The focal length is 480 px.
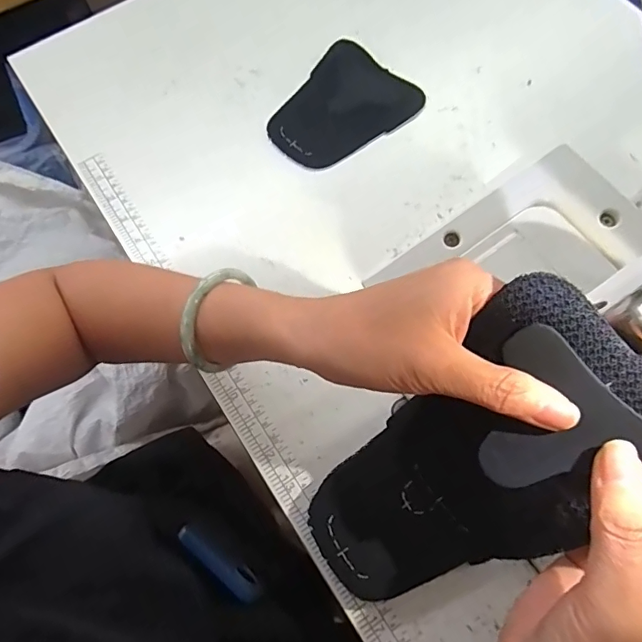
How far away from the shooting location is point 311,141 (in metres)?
0.433

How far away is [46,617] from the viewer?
0.194m

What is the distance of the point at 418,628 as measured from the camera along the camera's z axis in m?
0.301

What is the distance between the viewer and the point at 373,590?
29.3 cm

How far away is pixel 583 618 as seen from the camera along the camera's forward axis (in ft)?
0.543

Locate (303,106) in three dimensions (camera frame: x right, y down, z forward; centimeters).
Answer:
(-1.7, -19.6, 44.8)

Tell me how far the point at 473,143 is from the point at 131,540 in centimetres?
40.6

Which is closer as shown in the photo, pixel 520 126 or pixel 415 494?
pixel 415 494

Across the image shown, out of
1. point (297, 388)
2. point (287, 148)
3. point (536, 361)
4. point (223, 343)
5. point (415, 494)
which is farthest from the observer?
point (287, 148)

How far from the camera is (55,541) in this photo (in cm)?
21.9

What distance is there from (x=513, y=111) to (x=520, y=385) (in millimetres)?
345

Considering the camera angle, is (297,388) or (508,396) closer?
(508,396)

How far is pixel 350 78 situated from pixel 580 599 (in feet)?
1.430

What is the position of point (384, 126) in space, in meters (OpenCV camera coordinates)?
(0.057, -0.174, 0.439)

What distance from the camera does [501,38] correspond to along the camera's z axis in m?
0.474

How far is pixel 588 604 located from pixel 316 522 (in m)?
0.170

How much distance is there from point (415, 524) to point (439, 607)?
5.7 centimetres

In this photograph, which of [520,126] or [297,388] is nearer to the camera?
[297,388]

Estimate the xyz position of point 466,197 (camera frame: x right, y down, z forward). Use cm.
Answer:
(12.3, -10.4, 41.4)

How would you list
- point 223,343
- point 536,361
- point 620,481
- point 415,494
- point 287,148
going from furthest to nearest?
1. point 287,148
2. point 415,494
3. point 223,343
4. point 536,361
5. point 620,481

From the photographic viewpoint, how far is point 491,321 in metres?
0.201

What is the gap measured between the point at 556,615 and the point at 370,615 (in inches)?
6.37

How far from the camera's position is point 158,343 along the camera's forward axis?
12.56 inches
